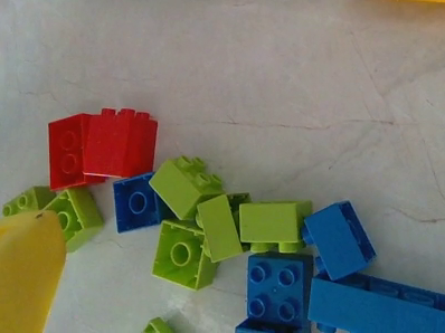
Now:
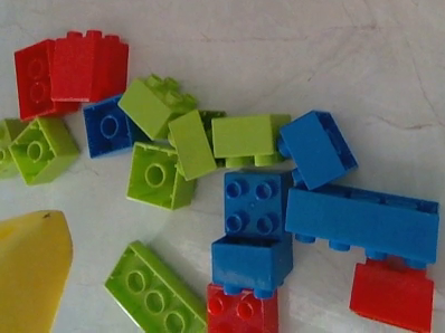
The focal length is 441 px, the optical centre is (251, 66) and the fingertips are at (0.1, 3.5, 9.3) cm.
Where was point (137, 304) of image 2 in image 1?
out of view
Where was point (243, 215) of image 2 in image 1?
[265, 299]
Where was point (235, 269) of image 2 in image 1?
out of view
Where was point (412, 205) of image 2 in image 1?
[428, 299]
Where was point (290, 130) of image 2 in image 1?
[314, 220]
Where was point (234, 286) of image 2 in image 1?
out of view
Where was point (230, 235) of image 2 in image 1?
[253, 319]
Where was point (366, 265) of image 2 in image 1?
out of view
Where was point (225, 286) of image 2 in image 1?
out of view
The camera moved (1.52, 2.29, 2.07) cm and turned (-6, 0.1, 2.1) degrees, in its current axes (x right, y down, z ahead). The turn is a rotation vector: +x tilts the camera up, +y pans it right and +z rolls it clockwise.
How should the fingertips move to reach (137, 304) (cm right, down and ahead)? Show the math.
Match in image 1: out of view, so can't triangulate
Estimated depth ≈ 24.8 cm
Right of the camera ≈ -6.5 cm
Down from the camera ≈ 13.6 cm
From the fingertips = (right, down, depth) − fingertips = (-6.5, 13.6, 24.8) − (0.1, 3.5, 9.3) = (-6.6, 10.1, 15.5) cm
Would closing now pinch that exact spot? no
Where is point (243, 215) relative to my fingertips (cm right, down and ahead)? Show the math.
Match in image 1: (265, 299)
Lens distortion: small
Corrected for the turn = (265, 299) rotated by (6, -0.1, -2.1) degrees = (271, 242)
Shift in x = 271 − 243 = 28 px
Pixels from centre = 271 − 251 = 20 px
Depth = (focal length × move right − pixels from centre × move ahead) ÷ shift = (441 × 1.52 − 20 × 2.07) ÷ 28 = (670.32 − 41.4) ÷ 28 = 628.92 ÷ 28 = 22.5 cm
Right of the camera = (x − centre x) × depth ÷ focal length = (243 − 251) × 22.5 ÷ 441 = -0.4 cm
Down from the camera = (y − centre y) × depth ÷ focal length = (215 − 66) × 22.5 ÷ 441 = 7.6 cm
From the fingertips = (right, down, depth) − fingertips = (-0.4, 7.6, 22.5) − (0.1, 3.5, 9.3) = (-0.5, 4.1, 13.2) cm
Would closing now pinch that exact spot? no
